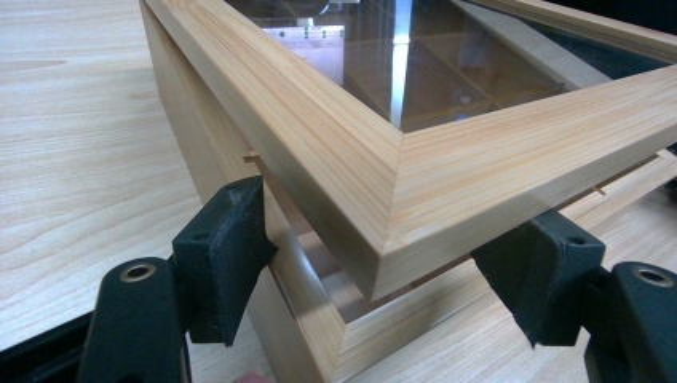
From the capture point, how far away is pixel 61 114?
22.3 cm

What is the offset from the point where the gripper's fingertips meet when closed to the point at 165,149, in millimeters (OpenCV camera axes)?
(-120, -35, 107)

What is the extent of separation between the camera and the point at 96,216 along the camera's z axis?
18.2cm

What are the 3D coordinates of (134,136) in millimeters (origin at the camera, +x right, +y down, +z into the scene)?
(-131, -36, 222)

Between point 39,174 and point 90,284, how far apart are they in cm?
8.0

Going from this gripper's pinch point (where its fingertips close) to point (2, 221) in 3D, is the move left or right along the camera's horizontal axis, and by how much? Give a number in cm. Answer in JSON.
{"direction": "left", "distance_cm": 17.6}

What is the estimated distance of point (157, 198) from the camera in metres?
0.196

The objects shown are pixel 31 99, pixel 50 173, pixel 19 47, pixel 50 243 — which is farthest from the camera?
pixel 19 47

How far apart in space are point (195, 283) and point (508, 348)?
16.9 cm

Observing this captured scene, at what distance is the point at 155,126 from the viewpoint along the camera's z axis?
0.231 m

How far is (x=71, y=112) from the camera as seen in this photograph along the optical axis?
8.86 inches

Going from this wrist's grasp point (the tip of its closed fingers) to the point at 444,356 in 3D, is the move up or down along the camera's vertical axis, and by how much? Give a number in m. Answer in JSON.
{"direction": "down", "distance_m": 0.073}

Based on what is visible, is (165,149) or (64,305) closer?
(64,305)

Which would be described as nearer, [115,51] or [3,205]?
[3,205]

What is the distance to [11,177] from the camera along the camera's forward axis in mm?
187

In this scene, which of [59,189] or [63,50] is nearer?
[59,189]

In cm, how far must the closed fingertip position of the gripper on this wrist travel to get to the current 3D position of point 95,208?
15.7

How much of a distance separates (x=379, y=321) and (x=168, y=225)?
14.4 centimetres

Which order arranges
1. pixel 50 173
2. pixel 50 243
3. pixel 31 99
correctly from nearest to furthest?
pixel 50 243 < pixel 50 173 < pixel 31 99

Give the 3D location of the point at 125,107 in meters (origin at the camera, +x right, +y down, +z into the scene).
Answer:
(-0.147, -0.058, 0.238)

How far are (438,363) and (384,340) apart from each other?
0.331ft

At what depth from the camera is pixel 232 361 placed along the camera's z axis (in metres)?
0.150

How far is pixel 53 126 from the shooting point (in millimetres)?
215

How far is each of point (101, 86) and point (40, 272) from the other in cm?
14.7

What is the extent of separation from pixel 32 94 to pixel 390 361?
0.278 metres

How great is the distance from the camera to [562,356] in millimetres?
178

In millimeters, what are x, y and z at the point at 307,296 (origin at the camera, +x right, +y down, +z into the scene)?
(-8, 26, 86)
